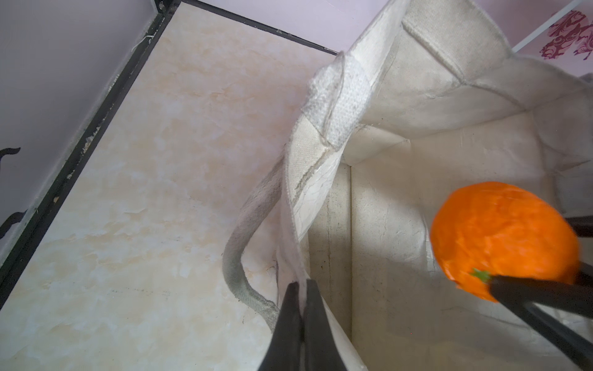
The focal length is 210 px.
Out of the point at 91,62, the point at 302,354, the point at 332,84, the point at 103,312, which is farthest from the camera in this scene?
the point at 91,62

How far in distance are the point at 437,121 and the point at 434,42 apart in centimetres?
9.4

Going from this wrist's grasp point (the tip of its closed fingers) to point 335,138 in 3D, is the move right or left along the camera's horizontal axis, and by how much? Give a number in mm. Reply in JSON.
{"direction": "right", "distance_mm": 20}

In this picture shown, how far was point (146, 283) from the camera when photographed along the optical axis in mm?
268

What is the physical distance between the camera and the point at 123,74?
408mm

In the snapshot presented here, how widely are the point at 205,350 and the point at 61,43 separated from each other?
44.6 cm

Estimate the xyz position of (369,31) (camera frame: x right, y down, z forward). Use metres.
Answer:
(0.037, -0.072, 0.109)

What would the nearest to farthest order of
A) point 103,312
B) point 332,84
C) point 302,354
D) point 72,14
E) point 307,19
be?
point 302,354 → point 332,84 → point 103,312 → point 72,14 → point 307,19

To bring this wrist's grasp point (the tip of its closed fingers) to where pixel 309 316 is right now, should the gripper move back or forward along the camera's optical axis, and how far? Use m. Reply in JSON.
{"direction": "back", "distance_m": 0.022}

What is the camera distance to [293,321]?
0.070 m

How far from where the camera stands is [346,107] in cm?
10.6

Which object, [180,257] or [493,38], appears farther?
[180,257]

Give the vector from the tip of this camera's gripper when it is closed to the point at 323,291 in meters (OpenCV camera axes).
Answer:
(0.038, 0.113, 0.226)

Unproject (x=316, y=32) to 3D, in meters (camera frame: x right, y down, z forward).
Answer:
(0.042, -0.340, 0.519)

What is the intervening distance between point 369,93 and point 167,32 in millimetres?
487

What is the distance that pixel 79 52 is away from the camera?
1.075ft

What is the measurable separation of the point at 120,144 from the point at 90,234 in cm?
12.8

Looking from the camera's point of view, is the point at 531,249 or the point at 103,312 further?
the point at 103,312

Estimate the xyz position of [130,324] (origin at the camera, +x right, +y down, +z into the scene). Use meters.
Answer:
(-0.205, 0.166, 0.251)

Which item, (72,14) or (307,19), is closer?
(72,14)

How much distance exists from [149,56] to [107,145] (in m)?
0.181

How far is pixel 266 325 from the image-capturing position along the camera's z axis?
0.287 metres

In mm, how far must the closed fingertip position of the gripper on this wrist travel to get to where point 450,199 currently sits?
133

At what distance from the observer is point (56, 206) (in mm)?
281

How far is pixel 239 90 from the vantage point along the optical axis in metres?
0.411

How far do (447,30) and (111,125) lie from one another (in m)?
0.438

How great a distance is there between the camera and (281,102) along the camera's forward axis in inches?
16.81
